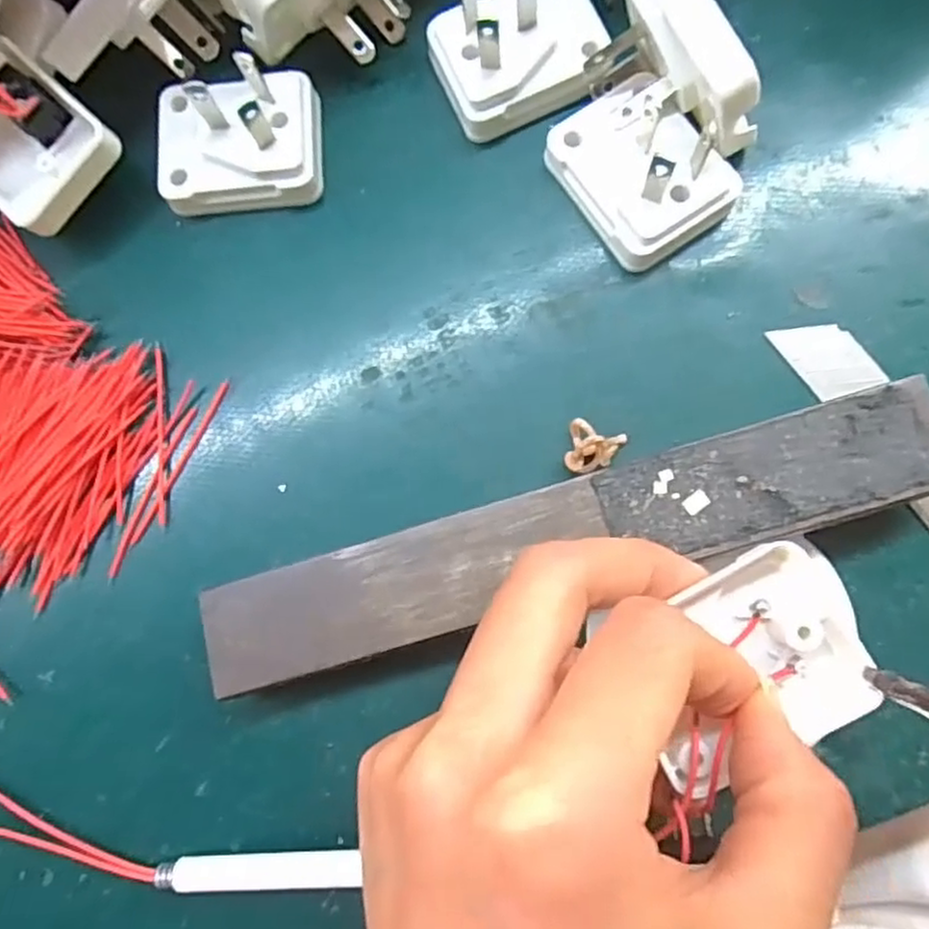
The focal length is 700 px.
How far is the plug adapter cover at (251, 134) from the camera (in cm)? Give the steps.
Edge pixels: (157, 134), (323, 135)
True size: about 4.8 cm
Size in pixels = sqrt((323 - 157)^2 + (135 - 134)^2) = 166 px
Distance = focal length * true size / size in pixels = 700 * 4.8 / 166 = 20.2 cm
